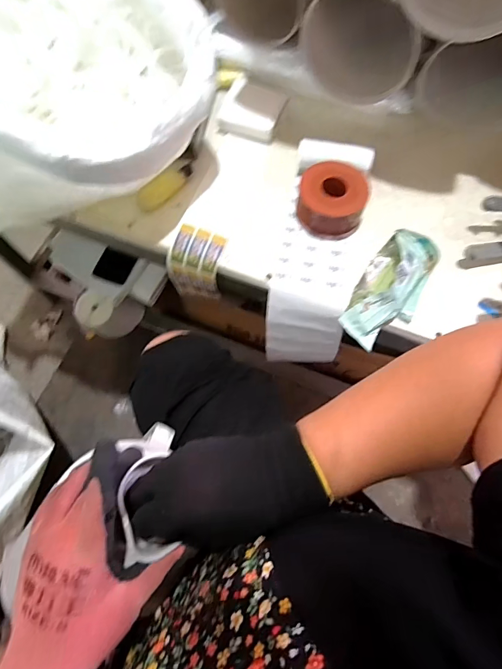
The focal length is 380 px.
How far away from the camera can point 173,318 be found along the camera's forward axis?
97.1 cm

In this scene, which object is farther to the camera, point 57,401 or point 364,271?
point 57,401

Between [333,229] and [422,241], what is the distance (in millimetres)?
123

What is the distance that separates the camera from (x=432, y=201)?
58.2 centimetres

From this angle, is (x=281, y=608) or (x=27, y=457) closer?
(x=281, y=608)

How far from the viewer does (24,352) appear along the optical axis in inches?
44.28

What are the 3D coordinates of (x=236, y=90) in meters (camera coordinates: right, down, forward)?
(-0.023, -0.402, 0.627)

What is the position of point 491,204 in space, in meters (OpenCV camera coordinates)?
(0.335, -0.181, 0.525)

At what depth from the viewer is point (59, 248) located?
32.16 inches

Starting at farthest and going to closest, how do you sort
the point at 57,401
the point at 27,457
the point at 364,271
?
the point at 57,401 → the point at 27,457 → the point at 364,271

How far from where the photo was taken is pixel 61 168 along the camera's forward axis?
425 mm

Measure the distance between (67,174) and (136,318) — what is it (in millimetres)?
581

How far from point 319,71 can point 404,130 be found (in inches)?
6.78

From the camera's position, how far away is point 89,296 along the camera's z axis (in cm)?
89.2

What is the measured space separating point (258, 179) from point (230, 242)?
0.385 ft

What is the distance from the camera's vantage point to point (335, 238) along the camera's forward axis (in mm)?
561

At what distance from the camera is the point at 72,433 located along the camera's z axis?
90.9 centimetres

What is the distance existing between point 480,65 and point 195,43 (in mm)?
448

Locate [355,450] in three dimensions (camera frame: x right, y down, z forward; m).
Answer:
(0.072, 0.079, 0.260)

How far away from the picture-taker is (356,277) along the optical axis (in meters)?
0.531

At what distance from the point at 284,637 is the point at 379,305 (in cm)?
37.2

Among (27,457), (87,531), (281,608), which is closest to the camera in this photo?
(281,608)

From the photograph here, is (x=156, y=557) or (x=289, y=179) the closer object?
(x=156, y=557)
